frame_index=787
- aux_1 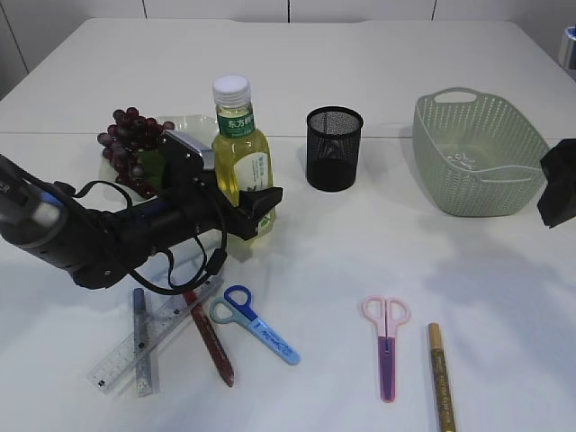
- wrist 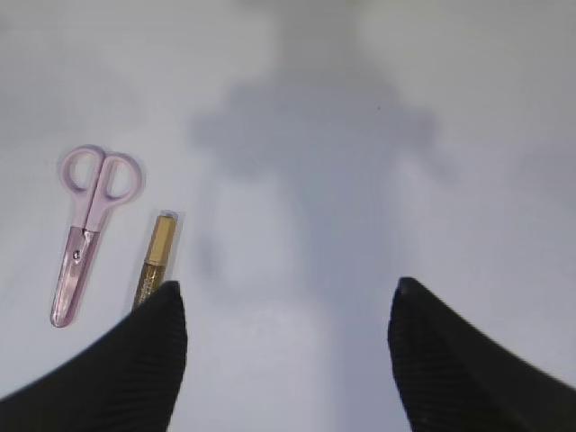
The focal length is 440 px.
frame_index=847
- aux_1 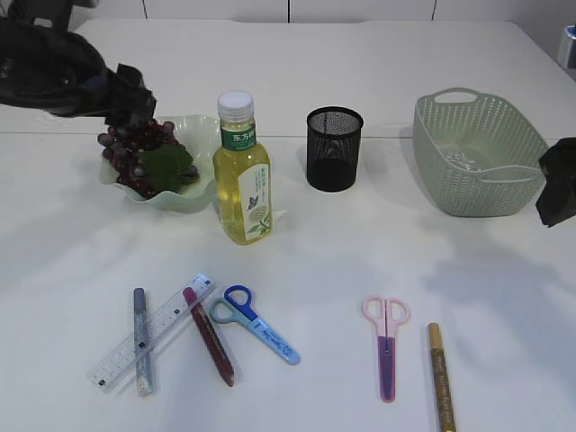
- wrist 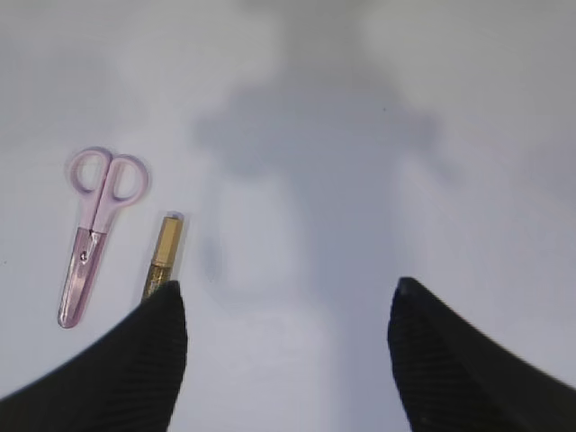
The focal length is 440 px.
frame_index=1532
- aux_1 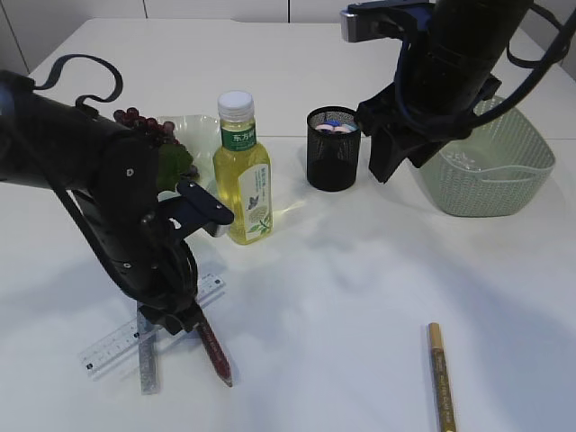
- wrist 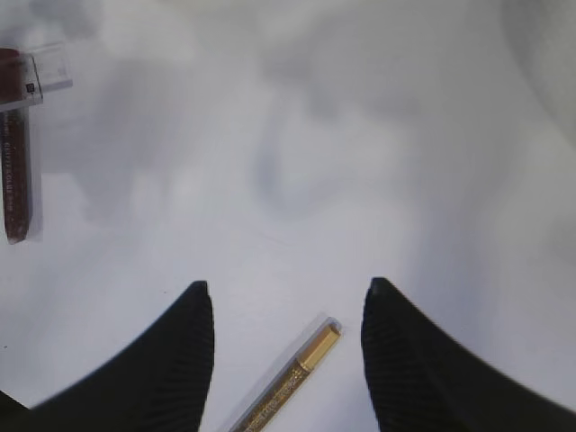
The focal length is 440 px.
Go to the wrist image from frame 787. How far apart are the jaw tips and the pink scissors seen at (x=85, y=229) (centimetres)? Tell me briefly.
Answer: My estimate: 22.4 centimetres.
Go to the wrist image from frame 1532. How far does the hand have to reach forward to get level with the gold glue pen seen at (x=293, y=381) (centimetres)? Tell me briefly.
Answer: Approximately 12.4 centimetres.
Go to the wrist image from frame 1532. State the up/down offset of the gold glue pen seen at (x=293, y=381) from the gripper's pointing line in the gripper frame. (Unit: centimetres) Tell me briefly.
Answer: 16.6 centimetres down in the tool frame.
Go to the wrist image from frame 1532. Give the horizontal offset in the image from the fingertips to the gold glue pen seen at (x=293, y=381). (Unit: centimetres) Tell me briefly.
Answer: 0.7 centimetres right, more or less.
